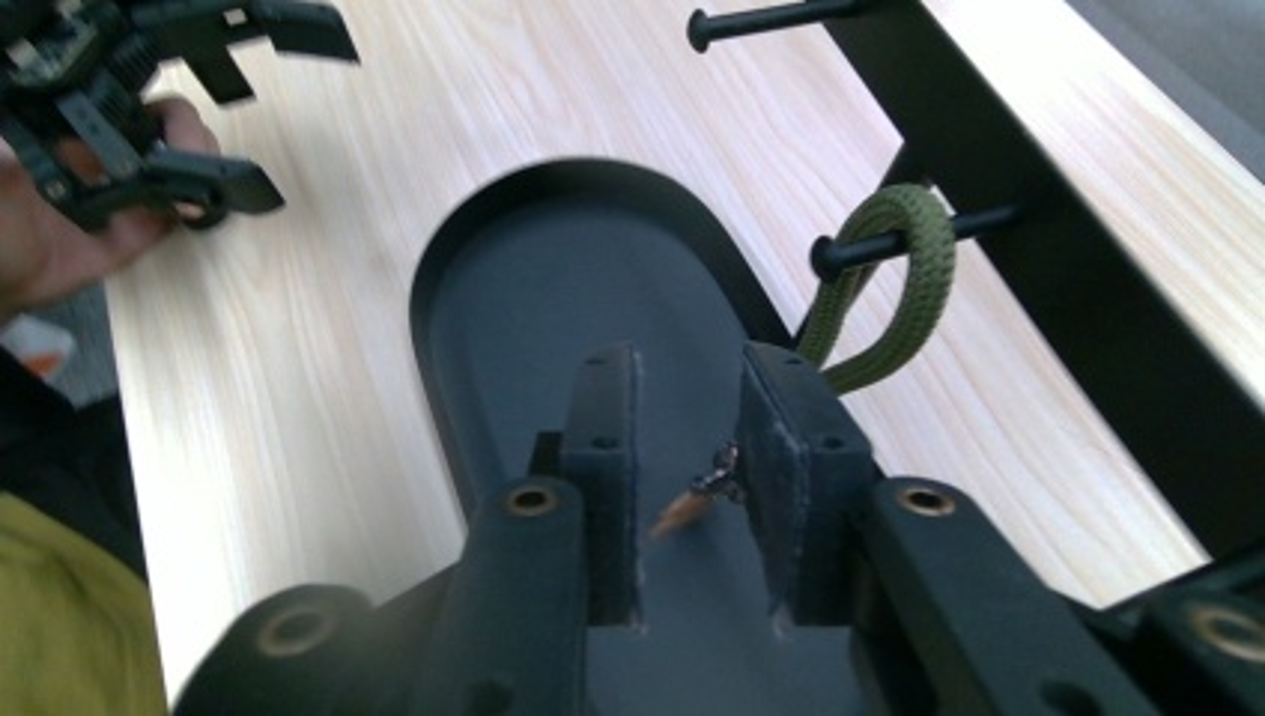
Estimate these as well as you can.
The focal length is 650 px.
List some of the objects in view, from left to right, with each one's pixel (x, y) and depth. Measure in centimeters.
black oval tray: [544, 269], 32.9 cm
green rope loop: [923, 222], 11.2 cm
black metal rack: [1194, 431], 9.8 cm

